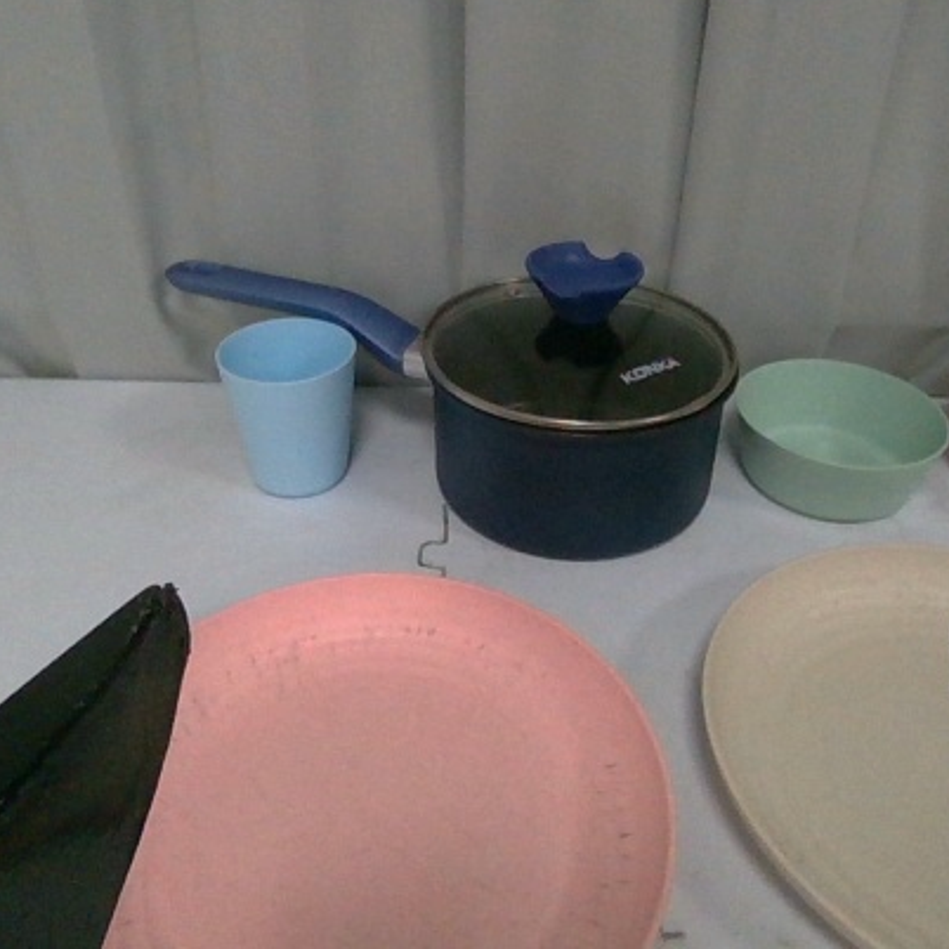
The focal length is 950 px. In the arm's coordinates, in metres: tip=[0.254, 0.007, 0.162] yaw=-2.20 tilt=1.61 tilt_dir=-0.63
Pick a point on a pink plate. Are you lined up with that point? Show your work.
Pink plate: at (397, 773)
Where the gripper would land if lowered vertically: below the picture
Offset right in the picture ≈ -0.029 m
Offset up in the picture ≈ 0.186 m
Picture right, in the arm's axes = (cos(yaw), sin(yaw)) = (cos(-2.20), sin(-2.20)) = (-0.589, -0.808)
Picture up, in the arm's axes = (-sin(yaw), cos(yaw)) = (0.808, -0.589)
Move = offset right × picture right + offset up × picture up = -0.029 × (-0.589, -0.808) + 0.186 × (0.808, -0.589) = (0.167, -0.086) m
New position = tip + move = (0.254, 0.007) + (0.167, -0.086) = (0.421, -0.079) m
Distance to move = √(0.167² + (-0.086)²) = 0.188 m
Lined up (within 0.02 m)? 0.188 ≥ 0.02, so no
